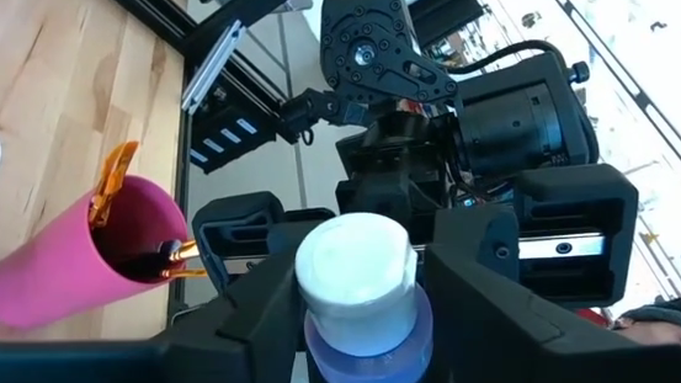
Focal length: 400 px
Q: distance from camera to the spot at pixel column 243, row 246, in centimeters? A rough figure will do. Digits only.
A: 20
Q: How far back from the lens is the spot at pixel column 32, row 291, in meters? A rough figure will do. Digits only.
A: 0.25
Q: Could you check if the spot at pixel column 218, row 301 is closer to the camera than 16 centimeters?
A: yes
